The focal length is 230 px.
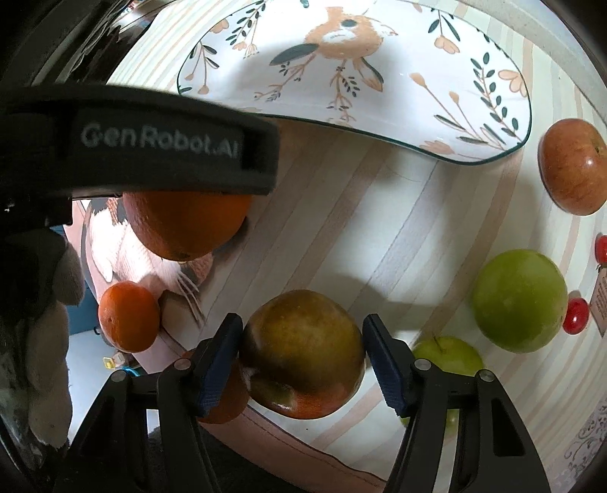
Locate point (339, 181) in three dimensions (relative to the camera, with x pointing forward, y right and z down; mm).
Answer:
(136, 22, -46)

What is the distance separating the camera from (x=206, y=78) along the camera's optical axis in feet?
0.479

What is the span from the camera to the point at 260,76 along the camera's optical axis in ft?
0.462

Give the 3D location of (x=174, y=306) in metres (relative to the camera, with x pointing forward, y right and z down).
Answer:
(0.174, -0.108, 0.041)

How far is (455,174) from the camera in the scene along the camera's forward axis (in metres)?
0.116

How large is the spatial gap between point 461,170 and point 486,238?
0.045 meters

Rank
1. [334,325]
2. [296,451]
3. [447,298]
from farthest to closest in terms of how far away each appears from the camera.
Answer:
[296,451], [447,298], [334,325]

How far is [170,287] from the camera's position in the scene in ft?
0.571

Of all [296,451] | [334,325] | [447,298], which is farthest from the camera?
[296,451]

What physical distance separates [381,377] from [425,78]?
0.182 m

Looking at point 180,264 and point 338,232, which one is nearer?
point 338,232

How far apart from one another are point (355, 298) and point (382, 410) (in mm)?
85

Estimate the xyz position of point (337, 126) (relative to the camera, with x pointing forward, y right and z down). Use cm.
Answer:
(10.7, 1.8, -6.8)

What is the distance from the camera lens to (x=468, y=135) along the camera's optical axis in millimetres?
100

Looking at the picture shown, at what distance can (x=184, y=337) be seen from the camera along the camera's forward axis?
172mm

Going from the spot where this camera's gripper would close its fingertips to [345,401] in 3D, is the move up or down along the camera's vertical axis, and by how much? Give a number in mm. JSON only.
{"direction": "down", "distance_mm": 31}

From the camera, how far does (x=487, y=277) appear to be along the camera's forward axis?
0.092 m

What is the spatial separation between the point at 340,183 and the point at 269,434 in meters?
0.198

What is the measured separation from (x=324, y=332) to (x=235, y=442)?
0.174 metres

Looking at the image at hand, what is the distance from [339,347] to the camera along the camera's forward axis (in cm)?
9.5

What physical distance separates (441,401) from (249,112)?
0.551ft

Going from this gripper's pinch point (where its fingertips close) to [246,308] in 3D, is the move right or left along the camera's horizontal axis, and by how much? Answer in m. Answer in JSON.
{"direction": "left", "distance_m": 0.040}

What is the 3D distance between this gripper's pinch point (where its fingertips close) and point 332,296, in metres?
0.023

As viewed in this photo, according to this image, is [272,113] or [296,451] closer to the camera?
[272,113]

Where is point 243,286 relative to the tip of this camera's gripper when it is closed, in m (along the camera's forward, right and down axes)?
(0.025, -0.041, -0.017)

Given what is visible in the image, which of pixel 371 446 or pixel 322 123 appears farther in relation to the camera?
pixel 371 446

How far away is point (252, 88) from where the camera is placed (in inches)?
5.59
